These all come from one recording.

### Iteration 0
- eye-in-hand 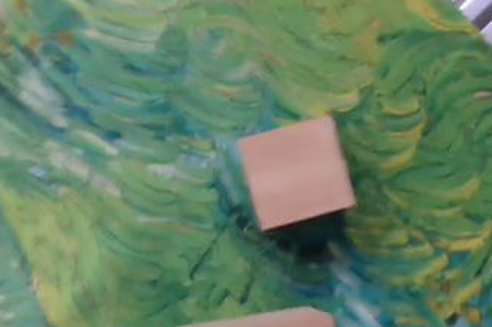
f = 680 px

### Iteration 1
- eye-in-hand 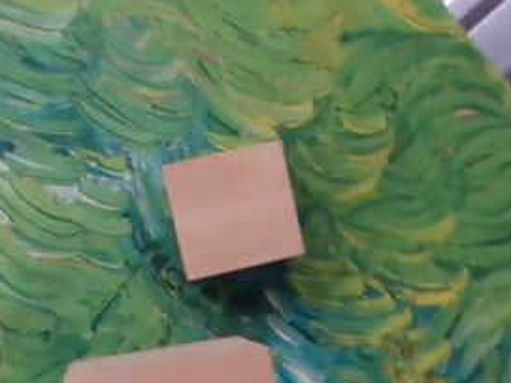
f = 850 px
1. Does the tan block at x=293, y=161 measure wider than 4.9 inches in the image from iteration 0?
no
